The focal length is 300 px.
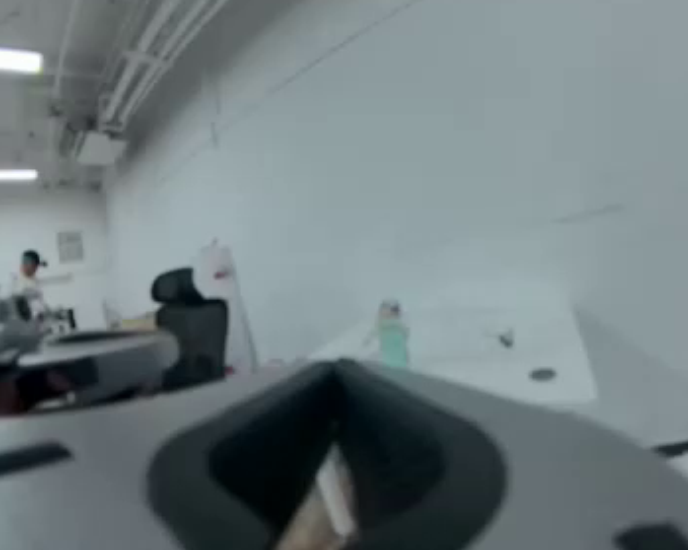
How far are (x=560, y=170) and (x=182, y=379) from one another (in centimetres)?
188.9

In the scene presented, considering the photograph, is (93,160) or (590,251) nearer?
(590,251)

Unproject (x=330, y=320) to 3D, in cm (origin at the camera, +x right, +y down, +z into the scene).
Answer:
(-7.3, 24.4, 160.5)

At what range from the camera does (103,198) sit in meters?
4.742

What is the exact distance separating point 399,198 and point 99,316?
9.334ft

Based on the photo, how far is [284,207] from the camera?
1.637 meters

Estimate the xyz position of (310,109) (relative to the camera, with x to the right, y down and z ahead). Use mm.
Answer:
(-173, -857, 1380)

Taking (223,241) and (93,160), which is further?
(93,160)

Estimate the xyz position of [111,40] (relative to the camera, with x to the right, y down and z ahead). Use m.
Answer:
(-2.382, -2.260, 1.909)

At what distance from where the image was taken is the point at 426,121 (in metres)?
1.057

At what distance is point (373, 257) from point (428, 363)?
634 millimetres

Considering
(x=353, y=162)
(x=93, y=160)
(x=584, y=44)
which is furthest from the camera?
(x=93, y=160)

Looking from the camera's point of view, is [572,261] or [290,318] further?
[290,318]

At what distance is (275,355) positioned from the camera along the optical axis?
197.7 centimetres

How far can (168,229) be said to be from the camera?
274.8 centimetres

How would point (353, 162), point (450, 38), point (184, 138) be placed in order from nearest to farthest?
point (450, 38), point (353, 162), point (184, 138)

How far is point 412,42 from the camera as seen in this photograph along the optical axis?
988 millimetres

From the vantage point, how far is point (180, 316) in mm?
1443

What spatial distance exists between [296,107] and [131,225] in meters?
3.581

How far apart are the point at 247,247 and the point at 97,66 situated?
2925 millimetres

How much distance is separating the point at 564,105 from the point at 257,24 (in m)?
1.864

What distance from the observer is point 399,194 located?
120.9 cm

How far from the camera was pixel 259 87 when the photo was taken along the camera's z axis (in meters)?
1.576
